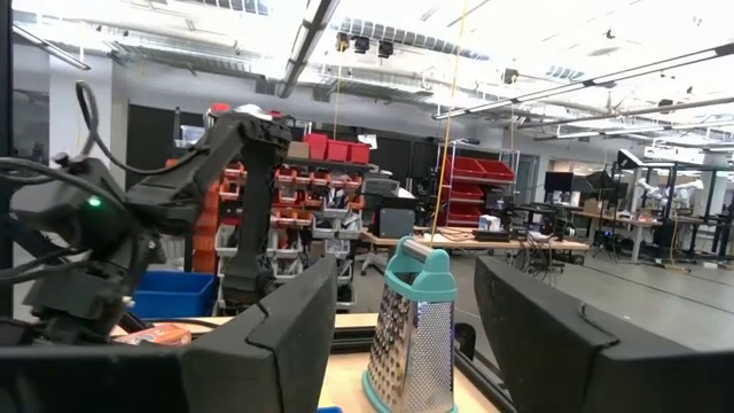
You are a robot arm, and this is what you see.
### Give the vertical distance between the gripper's pointing direction and the teal handle in the hand-mounted camera view. (Unit: cm)
22.4 centimetres down

### Before grasping the teal handle, does the gripper need to go left? Return a boolean.
false

